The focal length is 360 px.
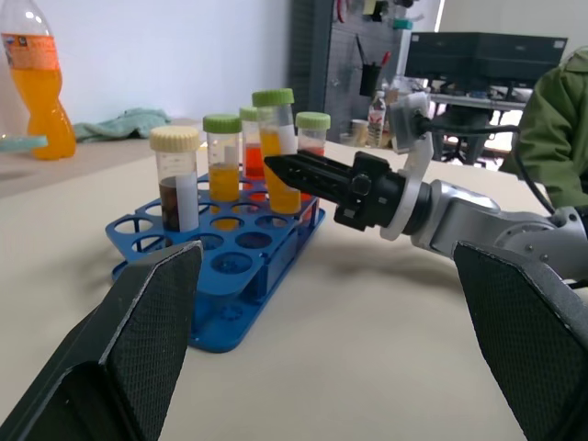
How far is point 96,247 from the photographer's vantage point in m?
0.328

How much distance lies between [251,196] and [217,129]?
79 millimetres

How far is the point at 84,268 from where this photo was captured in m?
0.297

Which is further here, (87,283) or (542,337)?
(87,283)

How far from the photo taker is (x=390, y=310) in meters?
0.271

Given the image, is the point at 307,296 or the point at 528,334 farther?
the point at 307,296

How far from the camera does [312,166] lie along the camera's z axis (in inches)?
11.50

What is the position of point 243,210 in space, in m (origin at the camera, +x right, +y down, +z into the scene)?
(-0.046, -0.010, 0.323)

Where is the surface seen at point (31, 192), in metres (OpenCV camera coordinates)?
(-0.326, -0.037, 0.440)

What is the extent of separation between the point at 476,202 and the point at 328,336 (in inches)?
6.26

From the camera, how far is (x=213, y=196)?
1.102 feet

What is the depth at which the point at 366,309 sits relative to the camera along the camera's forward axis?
0.893 feet

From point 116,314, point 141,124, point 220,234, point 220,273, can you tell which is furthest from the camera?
point 141,124

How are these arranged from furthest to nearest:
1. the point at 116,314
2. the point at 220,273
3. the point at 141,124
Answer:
the point at 141,124, the point at 220,273, the point at 116,314

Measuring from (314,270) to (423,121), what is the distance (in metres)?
0.150

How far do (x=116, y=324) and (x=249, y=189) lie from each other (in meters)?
0.312

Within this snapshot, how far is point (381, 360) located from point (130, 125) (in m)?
0.659

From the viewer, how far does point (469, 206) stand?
280 millimetres

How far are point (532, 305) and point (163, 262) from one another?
7.4cm

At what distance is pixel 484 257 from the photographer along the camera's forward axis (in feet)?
0.280

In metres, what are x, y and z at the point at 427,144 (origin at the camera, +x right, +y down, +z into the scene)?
(0.102, -0.060, 0.279)

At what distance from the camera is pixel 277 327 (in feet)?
0.818
